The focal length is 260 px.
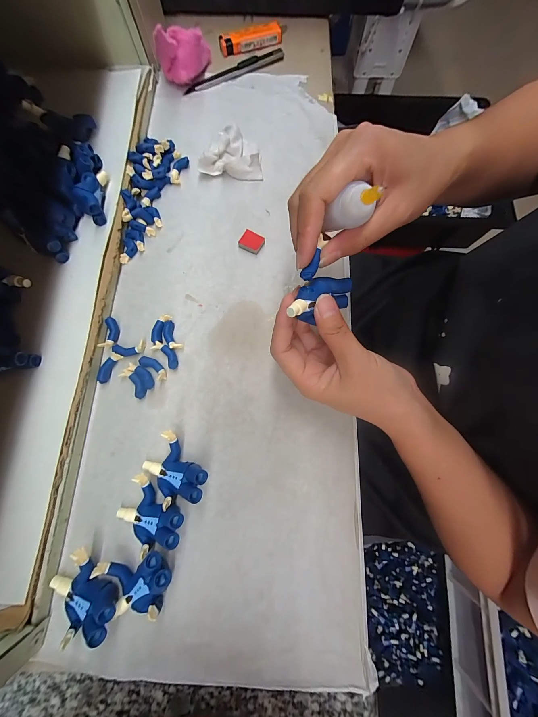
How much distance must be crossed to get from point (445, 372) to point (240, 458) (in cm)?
19.3

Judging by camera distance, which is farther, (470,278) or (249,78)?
(249,78)

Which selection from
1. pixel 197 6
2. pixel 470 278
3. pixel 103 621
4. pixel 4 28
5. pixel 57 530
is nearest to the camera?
pixel 103 621

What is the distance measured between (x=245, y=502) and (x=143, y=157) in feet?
1.141

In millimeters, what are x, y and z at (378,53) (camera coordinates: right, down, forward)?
(365, -1021, 872)

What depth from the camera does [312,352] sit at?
8.34 inches

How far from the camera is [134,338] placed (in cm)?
24.4

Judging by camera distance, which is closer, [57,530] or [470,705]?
[57,530]

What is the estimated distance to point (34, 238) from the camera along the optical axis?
0.779ft

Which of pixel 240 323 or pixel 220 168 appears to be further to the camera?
pixel 220 168

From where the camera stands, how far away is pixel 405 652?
2.356 ft

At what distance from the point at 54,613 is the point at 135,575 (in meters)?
0.064

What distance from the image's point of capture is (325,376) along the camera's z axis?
18.5 cm

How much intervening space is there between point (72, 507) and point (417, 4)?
4.593 ft

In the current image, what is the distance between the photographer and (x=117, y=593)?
7.55 inches

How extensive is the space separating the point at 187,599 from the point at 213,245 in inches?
12.07

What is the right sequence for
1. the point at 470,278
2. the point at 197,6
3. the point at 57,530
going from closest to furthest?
the point at 57,530 → the point at 470,278 → the point at 197,6

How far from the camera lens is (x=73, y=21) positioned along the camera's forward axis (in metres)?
0.274

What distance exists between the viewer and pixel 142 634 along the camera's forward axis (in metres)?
0.186

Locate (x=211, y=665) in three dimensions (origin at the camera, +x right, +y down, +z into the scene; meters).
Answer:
(-0.040, 0.213, 0.181)

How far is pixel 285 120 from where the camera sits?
1.030 feet

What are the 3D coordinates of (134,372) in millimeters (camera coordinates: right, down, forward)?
(-118, 12, 230)

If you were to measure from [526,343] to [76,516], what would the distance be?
35.6 cm
